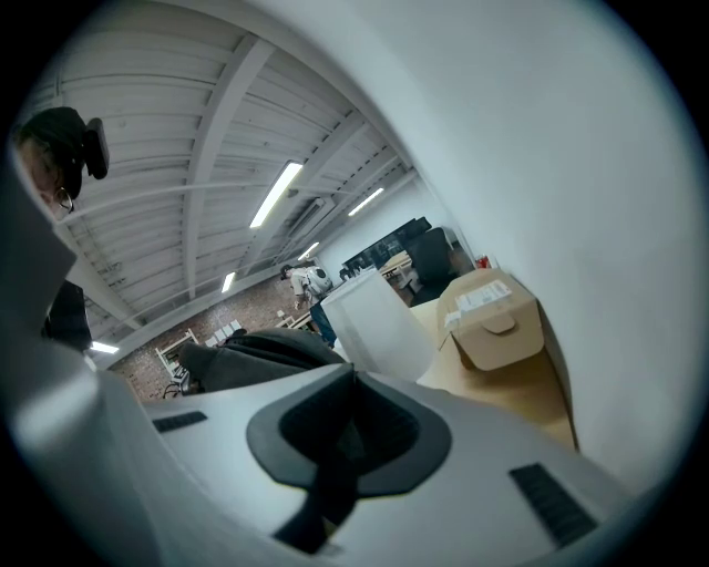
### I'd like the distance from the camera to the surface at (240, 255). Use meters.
It's 3.894 m away.

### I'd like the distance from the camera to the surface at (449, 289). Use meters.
It's 0.580 m away.

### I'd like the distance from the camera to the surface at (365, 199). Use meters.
It's 4.359 m away.

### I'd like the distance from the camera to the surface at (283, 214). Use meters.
It's 2.987 m away.

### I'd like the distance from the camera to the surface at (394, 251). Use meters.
It's 4.729 m away.

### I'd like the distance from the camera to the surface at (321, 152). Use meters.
It's 2.189 m away.

